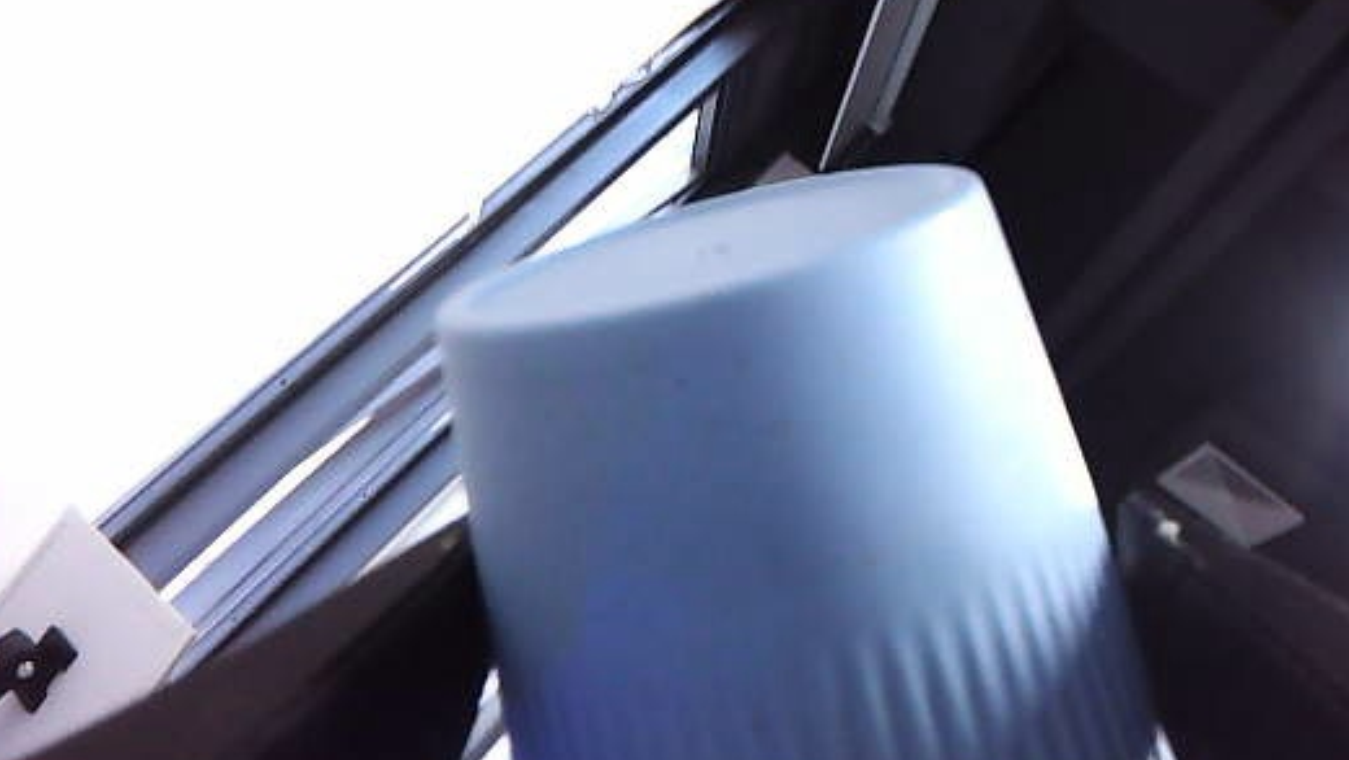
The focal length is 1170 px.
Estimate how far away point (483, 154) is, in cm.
132.7
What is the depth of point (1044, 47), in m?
2.463
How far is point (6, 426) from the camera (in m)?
1.049
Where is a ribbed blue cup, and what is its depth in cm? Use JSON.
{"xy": [821, 673], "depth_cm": 9.0}
